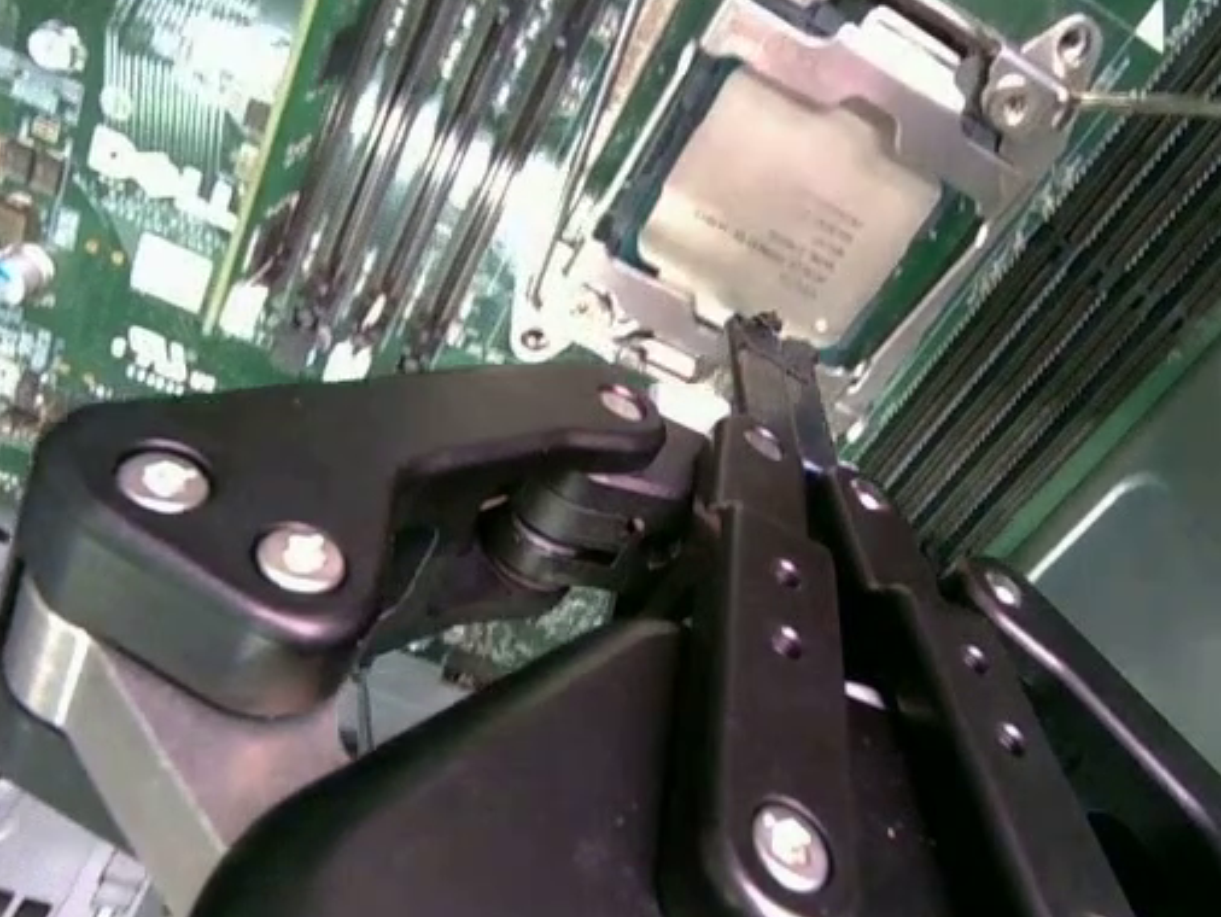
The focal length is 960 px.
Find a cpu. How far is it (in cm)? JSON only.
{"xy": [792, 225], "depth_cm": 16.8}
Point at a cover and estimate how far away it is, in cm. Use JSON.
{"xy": [867, 66], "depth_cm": 14.6}
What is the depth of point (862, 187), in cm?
16.4
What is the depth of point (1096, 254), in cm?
17.7
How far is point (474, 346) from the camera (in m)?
0.19
